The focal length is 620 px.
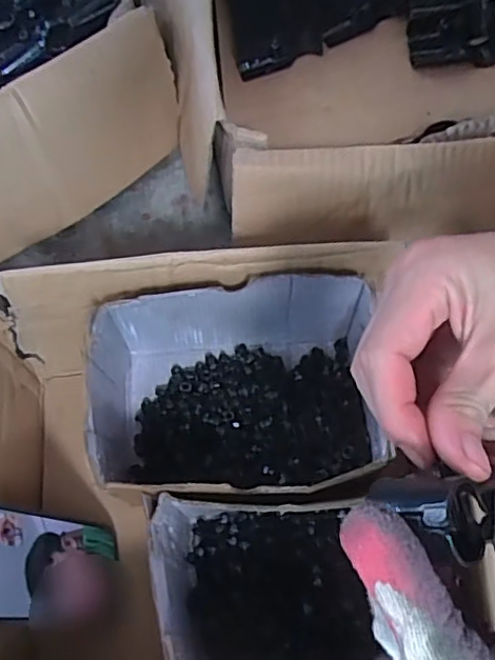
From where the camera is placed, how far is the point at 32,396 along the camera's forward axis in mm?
514

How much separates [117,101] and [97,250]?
0.14m

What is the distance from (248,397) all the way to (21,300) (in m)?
0.19

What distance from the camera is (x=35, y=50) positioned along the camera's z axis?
0.61m

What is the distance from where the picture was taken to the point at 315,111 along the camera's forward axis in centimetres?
59.9

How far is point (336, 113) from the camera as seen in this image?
0.60m

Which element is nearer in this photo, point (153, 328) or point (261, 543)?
point (261, 543)

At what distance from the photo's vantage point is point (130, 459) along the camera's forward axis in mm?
507

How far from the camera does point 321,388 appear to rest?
0.51m

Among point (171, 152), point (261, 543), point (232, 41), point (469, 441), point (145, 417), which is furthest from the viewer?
point (171, 152)

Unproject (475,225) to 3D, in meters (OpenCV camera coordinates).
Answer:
(0.190, -0.086, 0.535)

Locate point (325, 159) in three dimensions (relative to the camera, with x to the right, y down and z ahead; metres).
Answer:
(0.061, -0.131, 0.500)

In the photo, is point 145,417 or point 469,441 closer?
point 469,441

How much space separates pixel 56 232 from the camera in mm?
636

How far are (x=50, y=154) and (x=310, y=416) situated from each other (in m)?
0.35

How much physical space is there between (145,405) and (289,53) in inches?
14.44

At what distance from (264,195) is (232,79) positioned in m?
0.17

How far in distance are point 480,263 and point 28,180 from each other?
0.48 m

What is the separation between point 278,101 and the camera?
23.92 inches

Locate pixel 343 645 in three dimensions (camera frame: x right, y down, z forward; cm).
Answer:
(6.5, 21.2, 40.4)

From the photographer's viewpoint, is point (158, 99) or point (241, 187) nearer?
point (241, 187)

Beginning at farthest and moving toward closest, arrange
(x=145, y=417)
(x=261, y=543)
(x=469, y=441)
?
(x=145, y=417)
(x=261, y=543)
(x=469, y=441)

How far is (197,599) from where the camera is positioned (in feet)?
1.43
